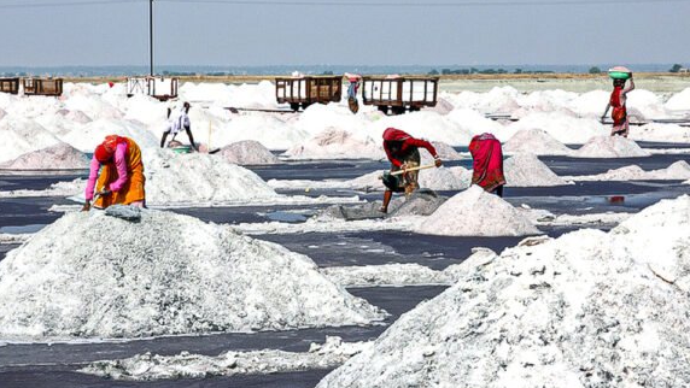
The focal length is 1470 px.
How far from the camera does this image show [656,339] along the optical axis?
332 inches

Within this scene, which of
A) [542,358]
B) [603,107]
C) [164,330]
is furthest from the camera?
[603,107]

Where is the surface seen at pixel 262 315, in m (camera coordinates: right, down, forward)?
(-0.65, 0.95, 11.62)

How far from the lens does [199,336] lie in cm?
1120

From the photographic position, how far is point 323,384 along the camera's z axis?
358 inches

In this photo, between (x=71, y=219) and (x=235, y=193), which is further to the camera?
(x=235, y=193)

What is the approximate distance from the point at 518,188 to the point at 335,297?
13.5 m

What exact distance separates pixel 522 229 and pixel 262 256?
624cm

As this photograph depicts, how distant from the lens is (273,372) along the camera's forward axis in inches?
386

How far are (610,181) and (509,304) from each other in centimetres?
1819

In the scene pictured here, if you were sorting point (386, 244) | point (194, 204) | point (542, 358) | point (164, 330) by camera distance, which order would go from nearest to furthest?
point (542, 358), point (164, 330), point (386, 244), point (194, 204)

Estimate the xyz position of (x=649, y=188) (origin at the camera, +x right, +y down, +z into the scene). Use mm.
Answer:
(5076, -90, 24395)

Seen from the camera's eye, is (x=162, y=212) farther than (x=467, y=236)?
No

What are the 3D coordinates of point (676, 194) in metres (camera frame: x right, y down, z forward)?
(5.22, 0.01, 23.08)

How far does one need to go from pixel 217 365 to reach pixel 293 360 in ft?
1.75

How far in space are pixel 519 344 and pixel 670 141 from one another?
32.6 metres

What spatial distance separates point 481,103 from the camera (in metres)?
66.6

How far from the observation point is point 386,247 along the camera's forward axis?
1656cm

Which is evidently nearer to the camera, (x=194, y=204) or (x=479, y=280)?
(x=479, y=280)

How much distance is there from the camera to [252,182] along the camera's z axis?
23623mm

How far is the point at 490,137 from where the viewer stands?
19.7m

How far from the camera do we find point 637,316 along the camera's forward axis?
8530 mm

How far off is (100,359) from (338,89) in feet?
151
